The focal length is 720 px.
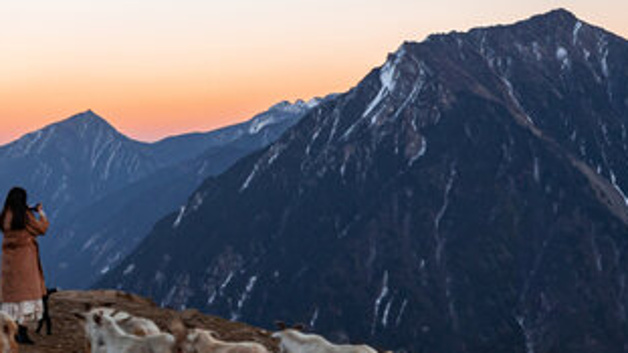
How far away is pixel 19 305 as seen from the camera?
15135mm

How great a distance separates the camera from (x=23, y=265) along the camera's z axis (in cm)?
1497

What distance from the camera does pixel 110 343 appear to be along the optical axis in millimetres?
10436

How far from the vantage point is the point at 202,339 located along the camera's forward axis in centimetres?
1084

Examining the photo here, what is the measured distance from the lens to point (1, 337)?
11192 mm

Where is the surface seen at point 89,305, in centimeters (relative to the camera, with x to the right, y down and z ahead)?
(-661, 385, 2057)

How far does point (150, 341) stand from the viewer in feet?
32.4

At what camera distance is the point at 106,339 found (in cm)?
1061

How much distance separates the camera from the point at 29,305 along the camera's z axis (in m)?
15.4

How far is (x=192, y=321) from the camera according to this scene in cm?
2060

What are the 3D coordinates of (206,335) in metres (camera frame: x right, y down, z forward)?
(-1.64, 2.44, 10.87)

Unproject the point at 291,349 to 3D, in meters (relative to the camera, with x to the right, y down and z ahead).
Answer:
(-0.39, 2.78, 11.63)
